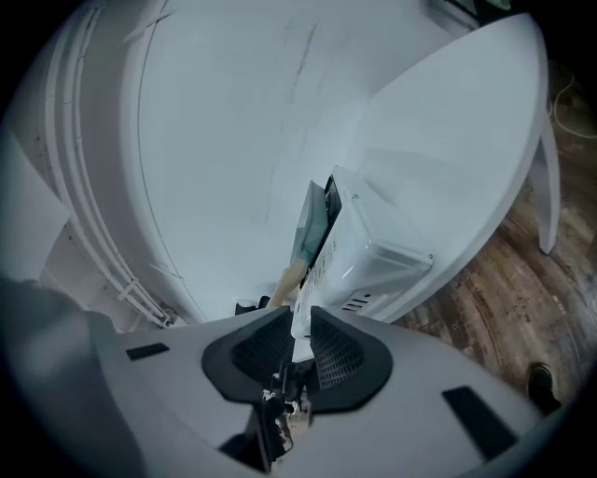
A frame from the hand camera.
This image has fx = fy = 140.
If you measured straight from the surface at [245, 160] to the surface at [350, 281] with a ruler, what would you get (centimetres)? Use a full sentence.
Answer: The segment joining the surface at [245, 160] and the surface at [350, 281] has a length of 72.8 centimeters.
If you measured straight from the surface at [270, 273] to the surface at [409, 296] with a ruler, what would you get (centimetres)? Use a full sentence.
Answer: The segment joining the surface at [270, 273] and the surface at [409, 296] has a length of 108.6 centimeters.
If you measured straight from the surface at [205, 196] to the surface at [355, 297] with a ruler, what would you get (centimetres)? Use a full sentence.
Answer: The segment joining the surface at [205, 196] and the surface at [355, 297] has a length of 96.5 centimeters.
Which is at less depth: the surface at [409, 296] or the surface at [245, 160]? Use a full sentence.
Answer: Depth-wise, of the surface at [409, 296] and the surface at [245, 160], the nearer is the surface at [409, 296].
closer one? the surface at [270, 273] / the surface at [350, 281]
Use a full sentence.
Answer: Of the surface at [270, 273] and the surface at [350, 281], the camera is closer to the surface at [350, 281].
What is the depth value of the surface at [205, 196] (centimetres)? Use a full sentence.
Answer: Along the camera's viewing axis, the surface at [205, 196] is 77.5 centimeters out.
